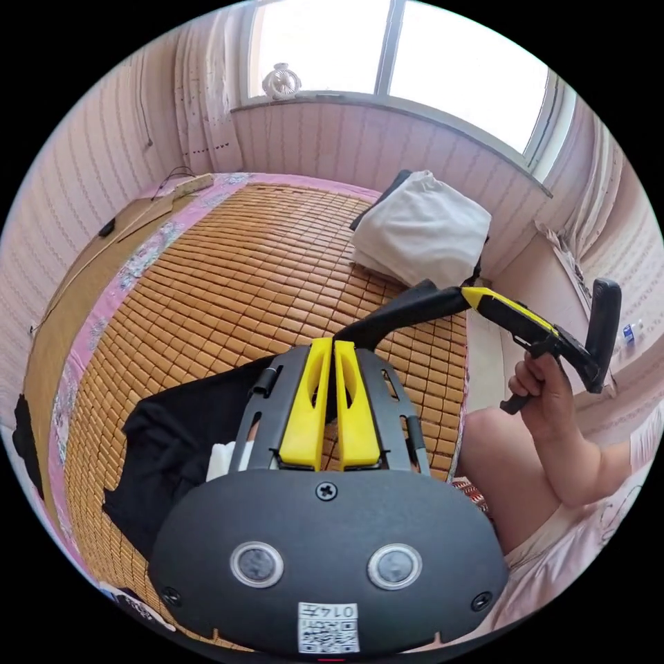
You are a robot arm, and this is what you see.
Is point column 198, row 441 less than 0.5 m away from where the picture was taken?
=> Yes.
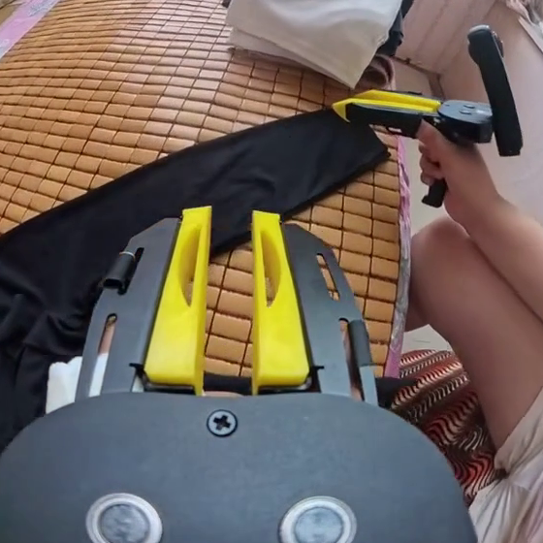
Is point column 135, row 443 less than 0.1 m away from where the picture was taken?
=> Yes.
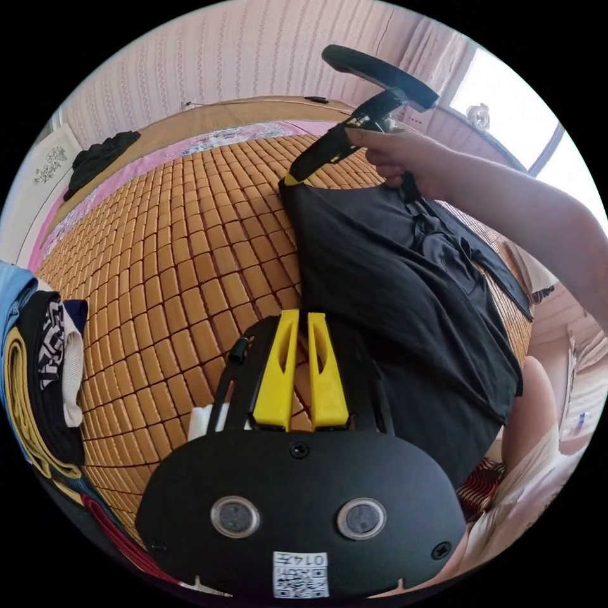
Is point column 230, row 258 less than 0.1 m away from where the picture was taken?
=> No.
